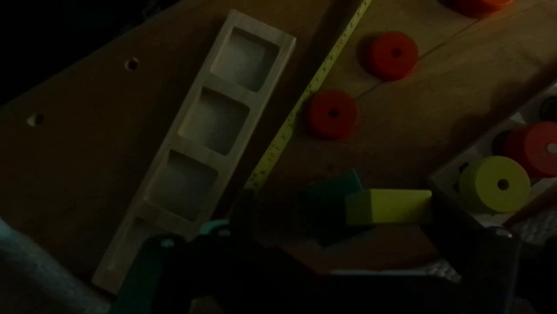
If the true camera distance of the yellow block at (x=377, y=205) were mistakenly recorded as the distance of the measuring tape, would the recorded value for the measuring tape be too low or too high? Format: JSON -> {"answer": "too low"}
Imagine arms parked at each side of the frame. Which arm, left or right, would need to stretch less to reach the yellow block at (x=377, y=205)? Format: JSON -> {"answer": "right"}
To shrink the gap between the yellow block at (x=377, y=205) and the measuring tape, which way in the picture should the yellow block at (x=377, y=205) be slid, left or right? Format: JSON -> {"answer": "left"}
